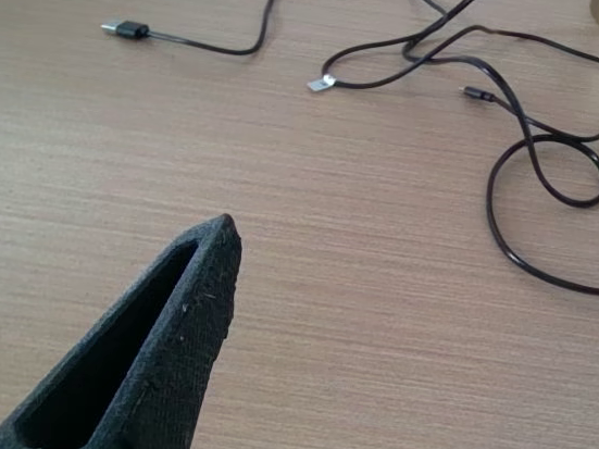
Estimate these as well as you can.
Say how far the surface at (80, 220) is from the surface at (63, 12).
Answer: 21.5 cm
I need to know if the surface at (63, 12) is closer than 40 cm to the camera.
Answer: No
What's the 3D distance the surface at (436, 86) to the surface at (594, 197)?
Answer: 13.9 cm
